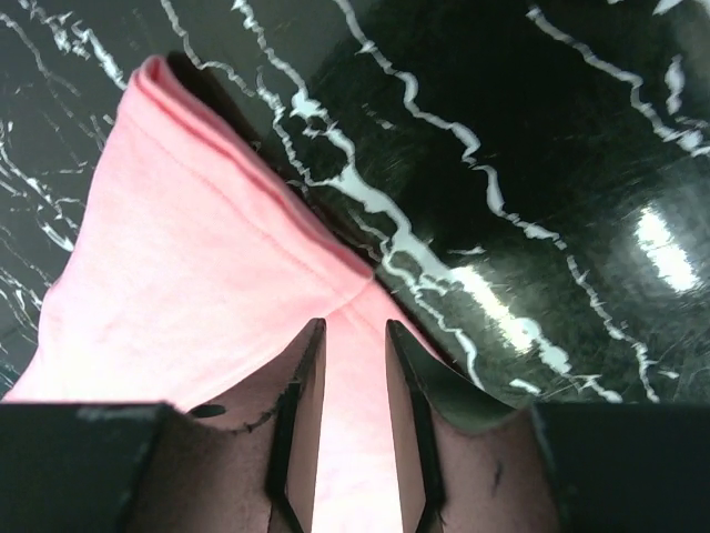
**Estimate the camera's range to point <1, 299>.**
Approximately 13.0 inches

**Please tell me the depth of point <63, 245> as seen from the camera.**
Approximately 9.9 inches

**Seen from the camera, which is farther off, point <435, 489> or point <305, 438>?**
Point <305, 438>

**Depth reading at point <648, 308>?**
Approximately 5.3 inches

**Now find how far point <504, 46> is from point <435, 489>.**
Approximately 4.2 inches

